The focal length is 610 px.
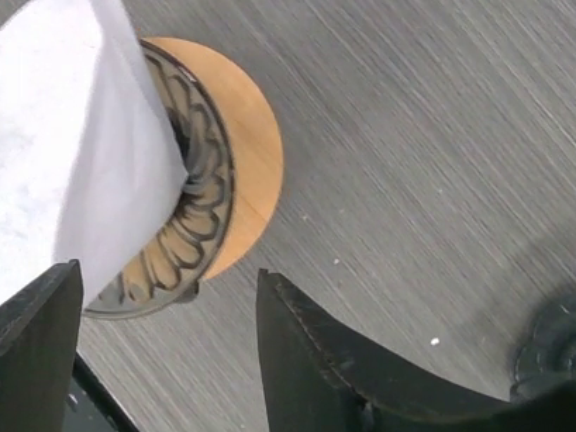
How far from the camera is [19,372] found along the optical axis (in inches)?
3.42

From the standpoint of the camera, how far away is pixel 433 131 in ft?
1.324

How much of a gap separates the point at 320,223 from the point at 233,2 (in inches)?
5.98

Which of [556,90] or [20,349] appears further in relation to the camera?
[556,90]

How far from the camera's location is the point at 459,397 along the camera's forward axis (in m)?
0.080

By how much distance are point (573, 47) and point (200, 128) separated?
27.1 centimetres

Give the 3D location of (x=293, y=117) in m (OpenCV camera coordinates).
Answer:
(0.002, -0.063, 0.395)

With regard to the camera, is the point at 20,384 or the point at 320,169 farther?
the point at 320,169

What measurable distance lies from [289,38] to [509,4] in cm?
13.5

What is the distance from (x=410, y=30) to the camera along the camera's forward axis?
15.70 inches

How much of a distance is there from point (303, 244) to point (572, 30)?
0.210 metres

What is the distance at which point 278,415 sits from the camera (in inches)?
4.62

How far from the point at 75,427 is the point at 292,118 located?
25.1cm

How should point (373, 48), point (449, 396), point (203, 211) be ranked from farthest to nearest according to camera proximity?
point (373, 48) → point (203, 211) → point (449, 396)

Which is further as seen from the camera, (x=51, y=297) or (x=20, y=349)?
(x=51, y=297)

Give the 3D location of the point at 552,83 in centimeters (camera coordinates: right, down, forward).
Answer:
(16.0, -8.2, 40.8)

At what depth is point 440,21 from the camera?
1.313 feet

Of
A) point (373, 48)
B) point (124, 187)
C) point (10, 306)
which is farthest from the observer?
point (373, 48)

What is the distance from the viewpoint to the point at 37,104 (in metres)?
0.164

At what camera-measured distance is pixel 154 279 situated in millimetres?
272

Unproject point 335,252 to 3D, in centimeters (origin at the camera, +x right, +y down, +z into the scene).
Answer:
(2.9, 2.3, 40.3)

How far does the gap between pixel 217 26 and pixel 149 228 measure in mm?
208

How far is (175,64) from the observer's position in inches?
9.80
